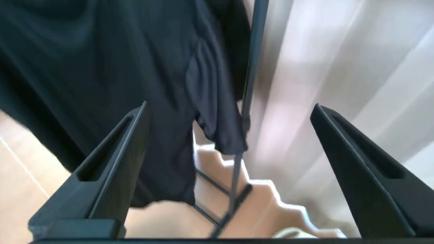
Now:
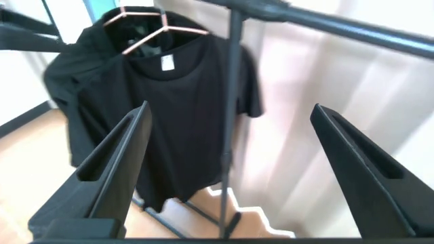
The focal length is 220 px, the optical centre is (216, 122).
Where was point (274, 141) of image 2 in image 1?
[296, 112]
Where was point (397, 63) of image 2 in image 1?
out of view
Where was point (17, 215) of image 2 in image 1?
[37, 172]
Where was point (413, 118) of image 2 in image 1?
out of view
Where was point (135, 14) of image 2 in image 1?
out of view
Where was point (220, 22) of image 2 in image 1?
out of view
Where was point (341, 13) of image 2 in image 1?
out of view
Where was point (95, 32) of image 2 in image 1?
out of view
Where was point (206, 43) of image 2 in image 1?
out of view
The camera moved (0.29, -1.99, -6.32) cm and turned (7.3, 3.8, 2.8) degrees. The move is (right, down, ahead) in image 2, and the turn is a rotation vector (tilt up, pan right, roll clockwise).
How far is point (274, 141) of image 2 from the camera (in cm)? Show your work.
Same point in image 1: (296, 112)
Lens distortion: small
With the camera's turn undone = (296, 112) rotated by (-7.3, -3.8, -2.8) degrees = (280, 137)
Disparity in x = 280 - 274 = 6 px, too small to triangulate
Estimated depth ~ 83.7 cm
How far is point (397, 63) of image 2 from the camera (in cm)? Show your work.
Same point in image 1: out of view, so can't triangulate
Estimated depth ~ 47.8 cm
